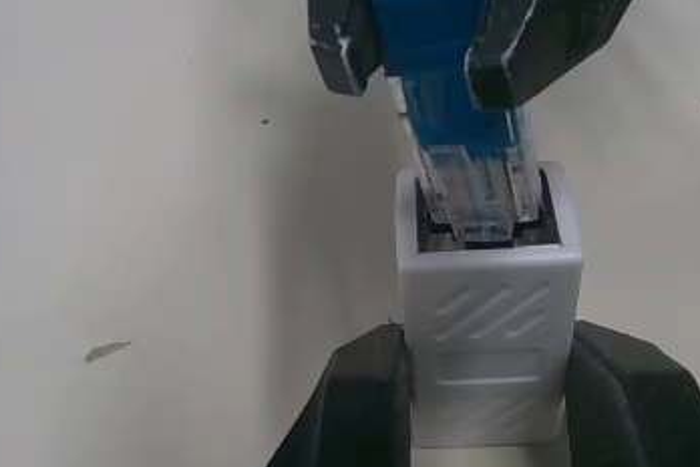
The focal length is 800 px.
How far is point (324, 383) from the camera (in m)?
0.079
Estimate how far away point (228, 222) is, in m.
0.136
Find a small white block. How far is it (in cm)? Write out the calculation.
Pixel: (489, 315)
Endpoints: (404, 311), (576, 301)
Apparent size = √((576 - 404)² + (311 - 301)²) = 172 px
Real size ≈ 1.9 cm
Distance from the camera = focal length · real size / apparent size = 800 · 1.9 / 172 = 8.8 cm
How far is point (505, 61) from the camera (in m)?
0.068
